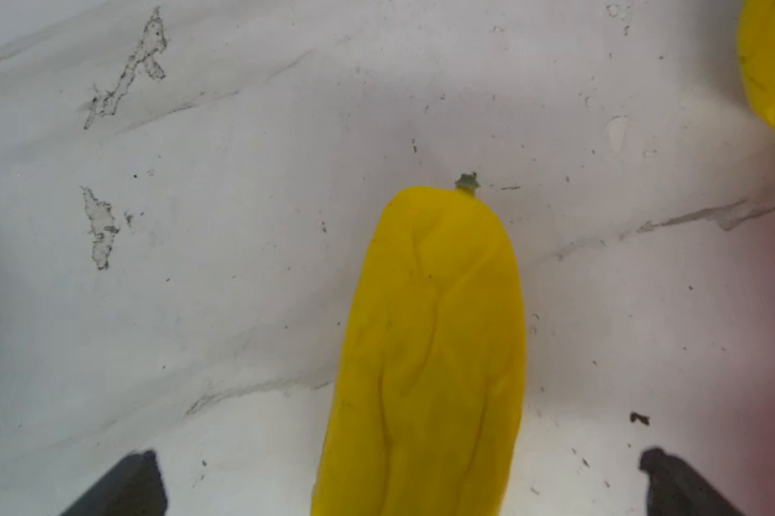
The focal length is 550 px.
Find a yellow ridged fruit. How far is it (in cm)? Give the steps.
Position in the image: (428, 396)
Opposite edges: (329, 417), (511, 453)
Size in pixels = √((511 - 329)² + (453 - 417)²) = 186 px
Actual size ≈ 4.4 cm
Distance from the camera = focal length × actual size / size in pixels = 550 × 4.4 / 186 = 13.0 cm
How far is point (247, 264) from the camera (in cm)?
18.3
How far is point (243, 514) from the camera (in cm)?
17.3
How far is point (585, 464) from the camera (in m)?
0.161
